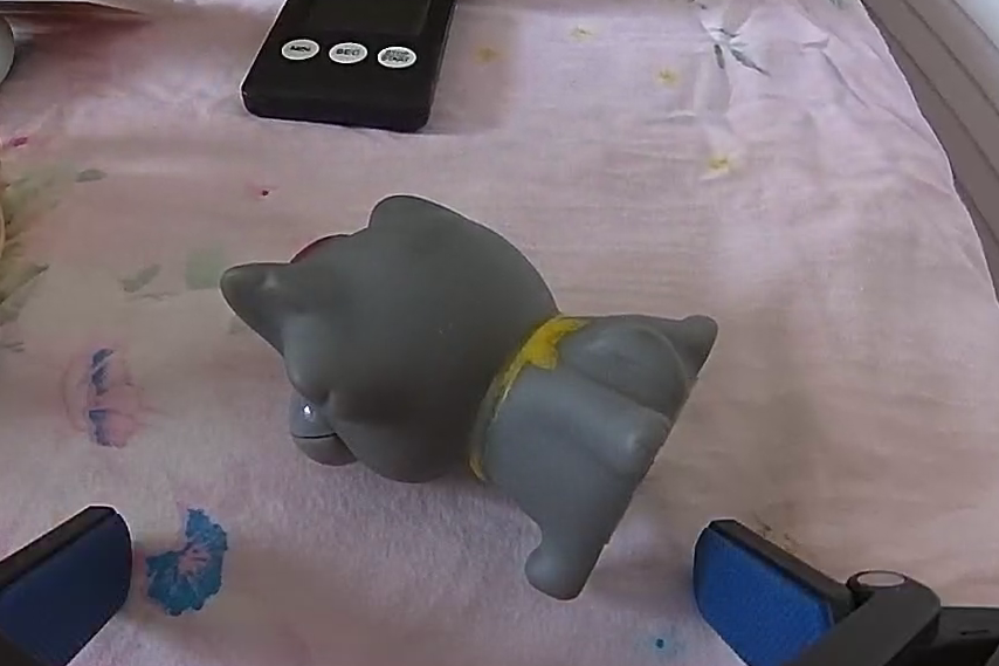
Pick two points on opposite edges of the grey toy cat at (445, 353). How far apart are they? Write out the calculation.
Real span ~ 6.6 cm
Edge pixels: (283, 262), (649, 469)
Apparent span = sqrt((649 - 283)**2 + (469 - 262)**2) = 420 px
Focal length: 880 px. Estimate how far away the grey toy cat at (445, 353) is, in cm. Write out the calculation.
Depth = focal length * real span / apparent span = 880 * 6.6 / 420 = 13.8 cm
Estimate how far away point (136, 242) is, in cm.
20.3
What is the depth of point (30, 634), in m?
0.100
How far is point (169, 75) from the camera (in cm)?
24.8
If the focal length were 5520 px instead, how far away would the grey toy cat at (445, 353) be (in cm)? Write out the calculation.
Depth = focal length * real span / apparent span = 5520 * 6.6 / 420 = 86.7 cm
